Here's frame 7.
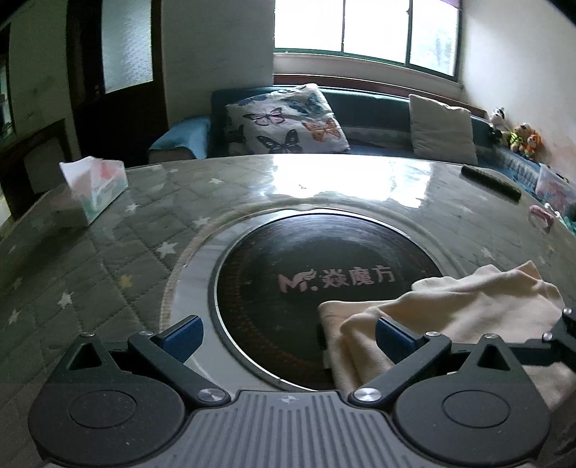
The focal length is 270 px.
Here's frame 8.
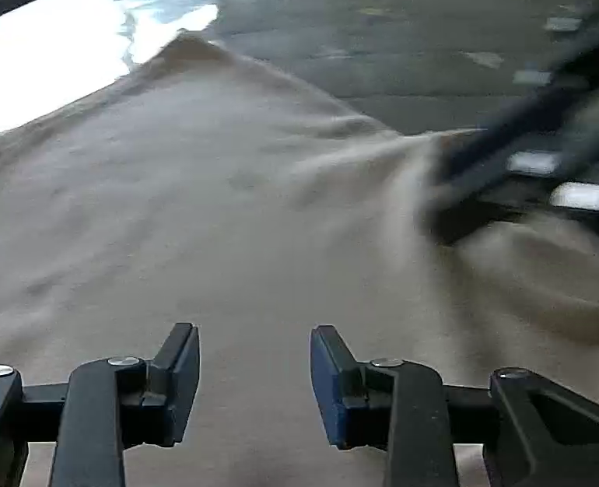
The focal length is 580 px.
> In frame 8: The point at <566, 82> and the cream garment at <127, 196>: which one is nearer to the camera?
the point at <566, 82>
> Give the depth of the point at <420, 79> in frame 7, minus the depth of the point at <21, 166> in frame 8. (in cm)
188.5 cm
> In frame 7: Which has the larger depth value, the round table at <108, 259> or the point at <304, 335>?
the round table at <108, 259>
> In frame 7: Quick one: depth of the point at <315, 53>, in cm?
211.9 cm
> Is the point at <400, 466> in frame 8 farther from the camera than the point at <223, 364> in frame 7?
no
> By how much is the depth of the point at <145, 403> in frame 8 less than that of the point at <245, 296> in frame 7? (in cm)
12.8 cm
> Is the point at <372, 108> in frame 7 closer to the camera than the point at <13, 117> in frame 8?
no
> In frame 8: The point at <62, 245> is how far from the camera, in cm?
24.0 cm
